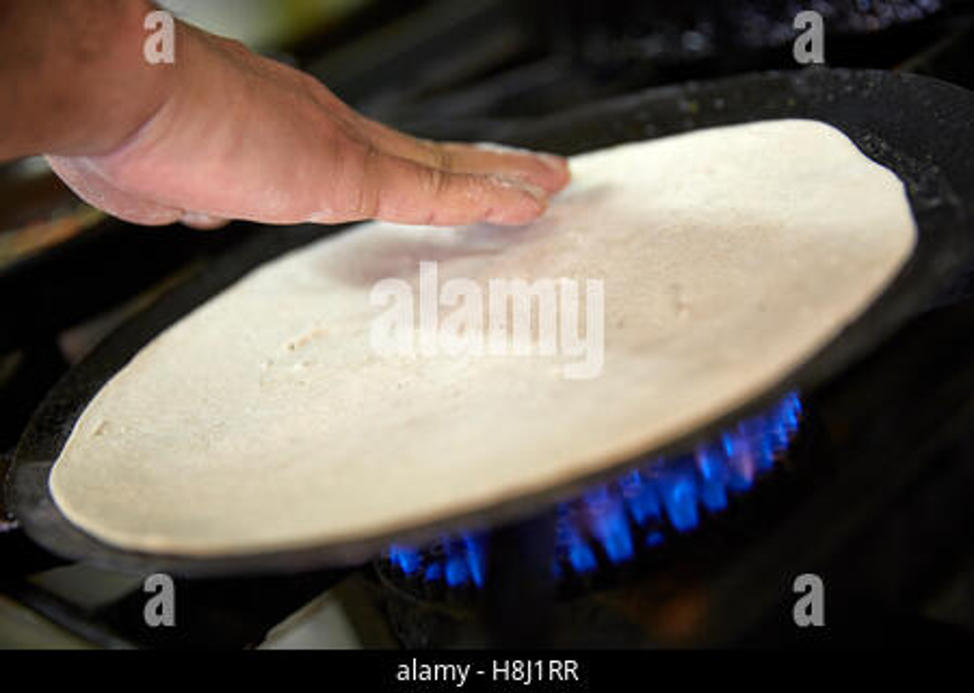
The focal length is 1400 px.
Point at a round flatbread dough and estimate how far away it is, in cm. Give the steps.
Location: (485, 421)
Endpoints: (57, 499), (907, 206)
Size in pixels = √((907 - 57)² + (499 - 206)²) = 899 px
Physical size ≈ 29.4 cm
Distance = focal length × physical size / size in pixels = 1400 × 29.4 / 899 = 45.8 cm
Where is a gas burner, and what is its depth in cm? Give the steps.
Location: (622, 512)
Endpoints: (410, 590), (799, 425)
Size in pixels = √((799 - 410)² + (590 - 425)²) = 423 px
Physical size ≈ 14.1 cm
Distance = focal length × physical size / size in pixels = 1400 × 14.1 / 423 = 46.7 cm
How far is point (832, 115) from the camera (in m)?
0.529
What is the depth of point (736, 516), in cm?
48.6
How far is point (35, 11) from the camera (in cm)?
39.4
